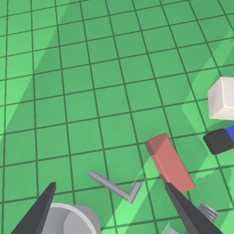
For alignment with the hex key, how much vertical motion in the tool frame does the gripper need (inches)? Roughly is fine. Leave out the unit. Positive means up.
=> -2
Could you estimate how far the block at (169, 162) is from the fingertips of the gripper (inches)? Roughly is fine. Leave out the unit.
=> 4
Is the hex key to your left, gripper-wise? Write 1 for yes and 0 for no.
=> 0
